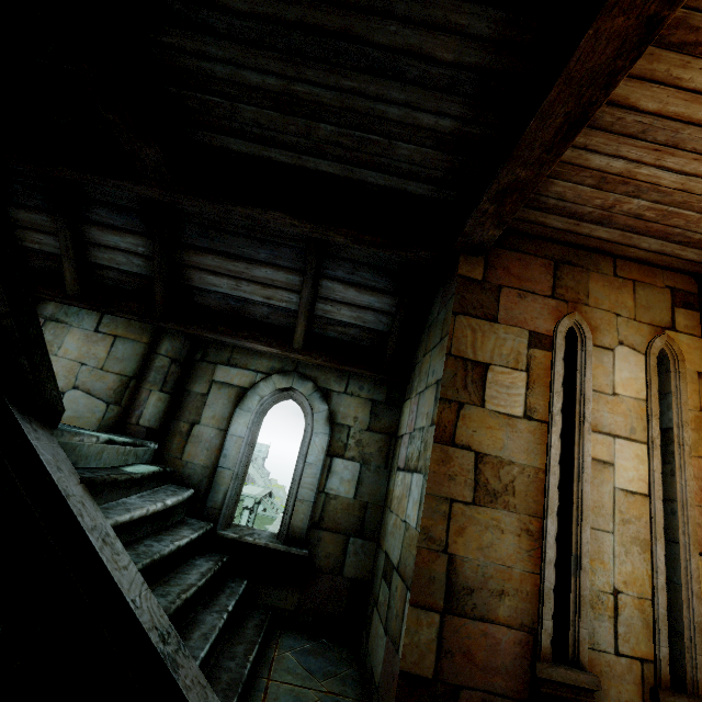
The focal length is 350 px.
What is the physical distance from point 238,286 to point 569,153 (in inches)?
148

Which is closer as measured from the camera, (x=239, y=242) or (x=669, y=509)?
(x=669, y=509)

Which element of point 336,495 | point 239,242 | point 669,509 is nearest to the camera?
point 669,509

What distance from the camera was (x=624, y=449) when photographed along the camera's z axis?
321 centimetres

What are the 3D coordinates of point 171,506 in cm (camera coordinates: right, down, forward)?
(-189, 164, 370)

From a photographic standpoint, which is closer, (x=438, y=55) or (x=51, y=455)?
(x=438, y=55)

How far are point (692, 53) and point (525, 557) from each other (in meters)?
3.59

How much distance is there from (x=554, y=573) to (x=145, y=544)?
136 inches

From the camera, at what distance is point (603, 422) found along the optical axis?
327 cm

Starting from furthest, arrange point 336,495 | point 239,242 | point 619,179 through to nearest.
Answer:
point 336,495 > point 239,242 > point 619,179

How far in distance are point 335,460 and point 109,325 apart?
11.6 feet

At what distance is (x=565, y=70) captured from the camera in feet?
6.46

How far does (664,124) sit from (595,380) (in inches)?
82.2

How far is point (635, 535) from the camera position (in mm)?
3002

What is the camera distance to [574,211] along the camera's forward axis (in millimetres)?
3328

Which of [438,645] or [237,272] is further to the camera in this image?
[237,272]

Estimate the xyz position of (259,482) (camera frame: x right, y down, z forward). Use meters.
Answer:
(-19.34, 27.68, 74.12)

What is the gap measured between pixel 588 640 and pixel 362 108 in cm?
458

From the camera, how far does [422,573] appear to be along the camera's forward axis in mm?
2801

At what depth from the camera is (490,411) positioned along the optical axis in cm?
321

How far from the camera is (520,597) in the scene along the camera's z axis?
9.20 feet

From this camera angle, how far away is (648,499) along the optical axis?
3096 millimetres

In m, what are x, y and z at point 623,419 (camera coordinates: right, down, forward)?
(2.55, 0.64, 3.29)
